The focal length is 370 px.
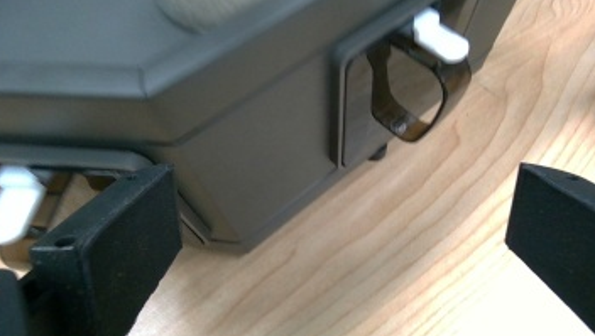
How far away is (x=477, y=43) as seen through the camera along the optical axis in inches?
7.61

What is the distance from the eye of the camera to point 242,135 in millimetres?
113

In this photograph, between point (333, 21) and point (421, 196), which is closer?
point (333, 21)

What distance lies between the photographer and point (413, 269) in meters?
0.19

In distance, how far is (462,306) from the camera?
6.94 inches

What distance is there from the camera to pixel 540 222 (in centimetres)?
7.6

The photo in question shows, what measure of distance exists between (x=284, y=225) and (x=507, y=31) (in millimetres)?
220

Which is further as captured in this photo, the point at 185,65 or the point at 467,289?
the point at 467,289

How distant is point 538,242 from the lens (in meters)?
0.08

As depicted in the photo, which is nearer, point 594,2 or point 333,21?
point 333,21

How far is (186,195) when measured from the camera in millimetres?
119

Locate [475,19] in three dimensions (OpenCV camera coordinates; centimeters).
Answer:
(8.3, -6.9, 16.6)

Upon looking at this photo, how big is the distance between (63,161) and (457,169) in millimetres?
193

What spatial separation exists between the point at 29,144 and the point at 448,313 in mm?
180

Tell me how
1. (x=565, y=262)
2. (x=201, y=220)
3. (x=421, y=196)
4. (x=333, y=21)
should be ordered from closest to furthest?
(x=565, y=262)
(x=333, y=21)
(x=201, y=220)
(x=421, y=196)

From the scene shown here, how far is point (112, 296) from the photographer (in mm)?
62

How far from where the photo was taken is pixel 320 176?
181mm

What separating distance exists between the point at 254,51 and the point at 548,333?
0.597ft

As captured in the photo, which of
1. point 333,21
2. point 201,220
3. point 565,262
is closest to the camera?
point 565,262

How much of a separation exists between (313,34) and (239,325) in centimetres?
14.3

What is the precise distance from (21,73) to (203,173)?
0.05m

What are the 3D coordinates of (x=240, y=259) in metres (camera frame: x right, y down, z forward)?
(-0.030, 0.048, 0.197)

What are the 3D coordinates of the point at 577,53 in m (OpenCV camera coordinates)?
(0.197, -0.081, 0.250)
